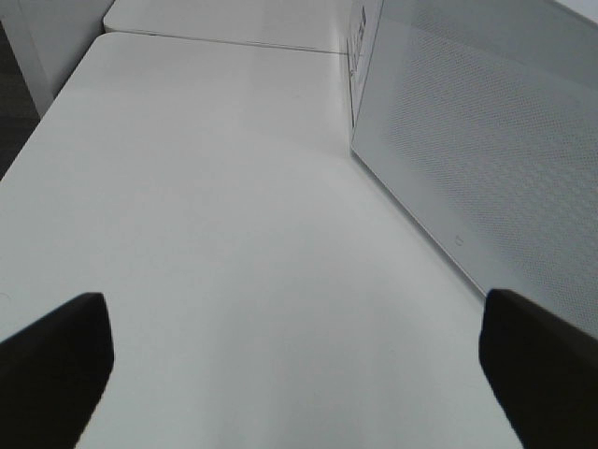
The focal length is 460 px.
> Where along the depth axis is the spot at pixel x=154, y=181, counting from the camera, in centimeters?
roughly 48.4 cm
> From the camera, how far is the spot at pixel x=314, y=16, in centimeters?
roughly 76.7 cm
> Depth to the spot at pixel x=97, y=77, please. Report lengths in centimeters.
roughly 60.8 cm
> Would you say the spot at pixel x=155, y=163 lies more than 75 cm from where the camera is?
no
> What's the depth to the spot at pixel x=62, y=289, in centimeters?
roughly 38.7 cm
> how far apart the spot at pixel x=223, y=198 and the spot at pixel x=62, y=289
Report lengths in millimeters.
roughly 167 mm
